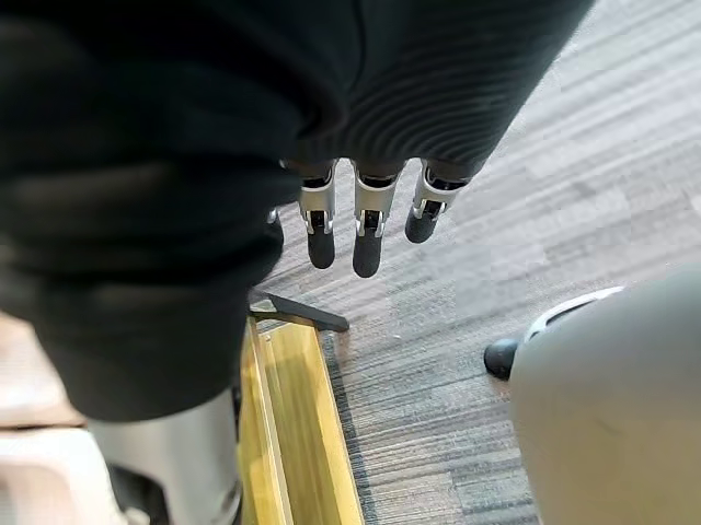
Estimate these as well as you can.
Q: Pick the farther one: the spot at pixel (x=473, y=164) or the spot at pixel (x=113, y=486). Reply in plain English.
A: The spot at pixel (x=473, y=164) is farther.
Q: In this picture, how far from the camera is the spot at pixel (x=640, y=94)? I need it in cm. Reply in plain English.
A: The spot at pixel (x=640, y=94) sits about 49.9 cm away.
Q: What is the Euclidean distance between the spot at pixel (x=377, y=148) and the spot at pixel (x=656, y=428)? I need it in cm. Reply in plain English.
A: Somewhere around 13.4 cm.
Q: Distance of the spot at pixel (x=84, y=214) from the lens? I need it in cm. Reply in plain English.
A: It's 3.9 cm away.
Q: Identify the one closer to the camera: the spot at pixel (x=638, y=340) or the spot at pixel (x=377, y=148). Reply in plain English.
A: That's the spot at pixel (x=377, y=148).
